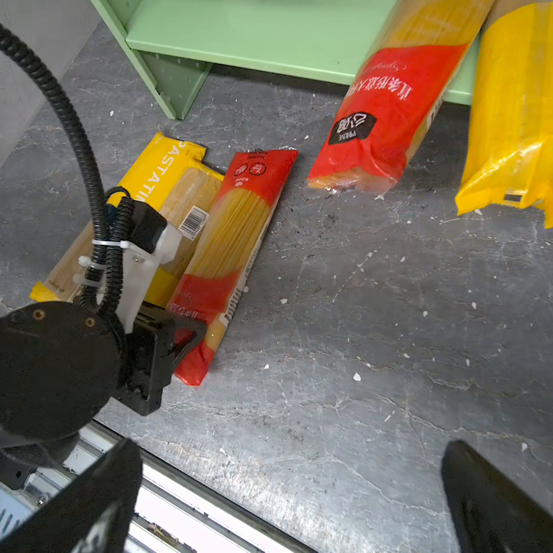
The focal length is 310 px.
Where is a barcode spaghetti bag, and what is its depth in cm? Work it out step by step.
Location: (391, 104)
Edge pixels: (359, 71), (436, 110)
Apparent size = √((436 - 359)² + (110 - 71)²) = 86 px
True size ≈ 6.7 cm
Distance from the camera = focal length × true size / apparent size = 310 × 6.7 / 86 = 24.2 cm
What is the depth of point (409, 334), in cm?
32.8
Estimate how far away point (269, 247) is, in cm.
38.4
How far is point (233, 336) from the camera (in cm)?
35.9
